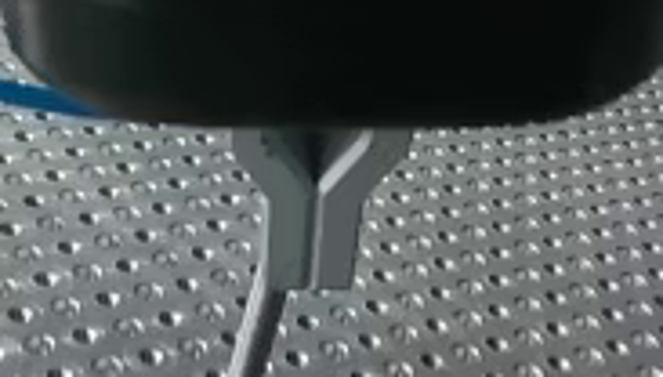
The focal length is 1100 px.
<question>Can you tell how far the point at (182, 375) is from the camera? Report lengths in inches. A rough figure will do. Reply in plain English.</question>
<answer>I'd estimate 12 inches.</answer>
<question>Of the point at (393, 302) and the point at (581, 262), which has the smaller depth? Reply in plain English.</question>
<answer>The point at (393, 302), by the look of it.</answer>
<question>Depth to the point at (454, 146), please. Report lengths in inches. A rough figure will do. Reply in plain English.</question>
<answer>It's about 19 inches away.</answer>
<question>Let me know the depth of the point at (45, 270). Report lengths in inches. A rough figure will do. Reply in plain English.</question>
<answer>It's 13 inches away.</answer>
